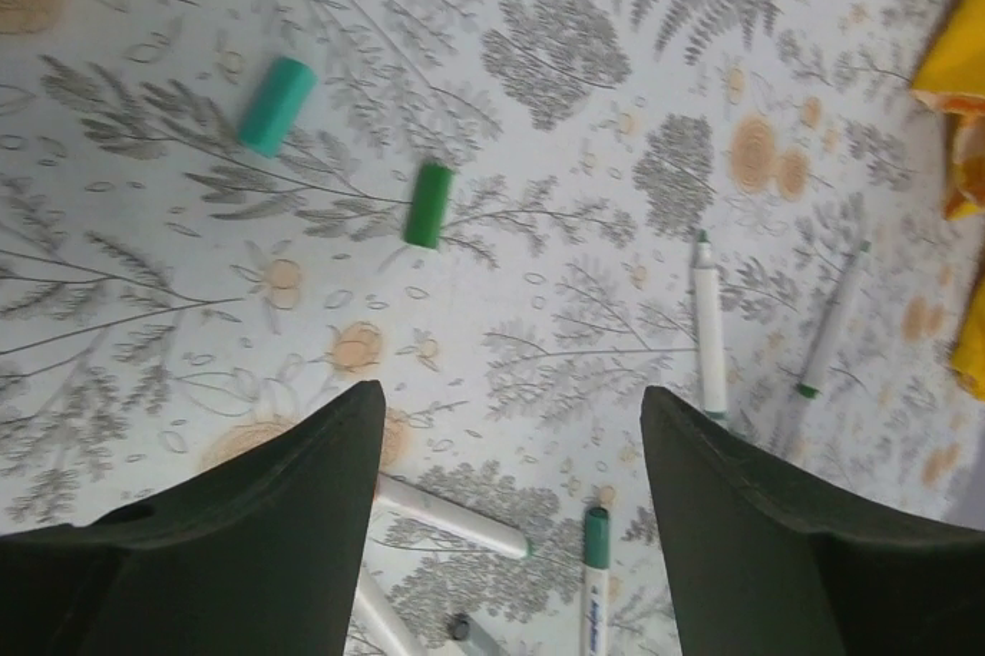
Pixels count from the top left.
Question: What's the end-to-end length of the teal cap at 287,83 in m? Reply in plain English.
Answer: Judging from the image, the teal cap at 287,83 is about 0.031 m long.

Question: Give me the depth of the green cap at 595,555. In m, please. Reply in plain English.
Answer: In camera coordinates, the green cap at 595,555 has a depth of 0.319 m.

Question: What does the teal cap at 287,83 measure across in m? Reply in plain English.
Answer: Side to side, the width of the teal cap at 287,83 is about 0.014 m.

Question: what's the real distance the green cap at 595,555 to the thin white plastic pen barrel at 810,384
In m, please. Reply in plain English.
Answer: The 3D distance between the green cap at 595,555 and the thin white plastic pen barrel at 810,384 comes to 0.194 m.

Question: Of the teal cap at 287,83 and the thin white plastic pen barrel at 810,384, which one is farther from the camera? Reply in plain English.
Answer: Given the thin white plastic pen barrel at 810,384 and the teal cap at 287,83, the farther one from the lens is the thin white plastic pen barrel.

